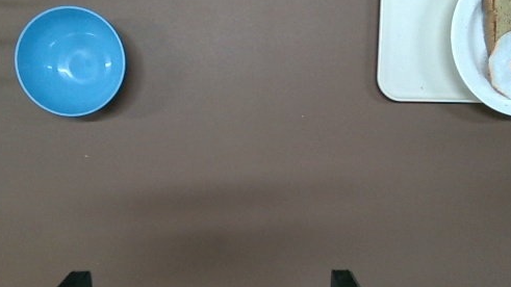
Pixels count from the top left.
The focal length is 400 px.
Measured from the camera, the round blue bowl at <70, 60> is 20.9 inches away.
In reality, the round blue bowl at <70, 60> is 5.3 inches wide.
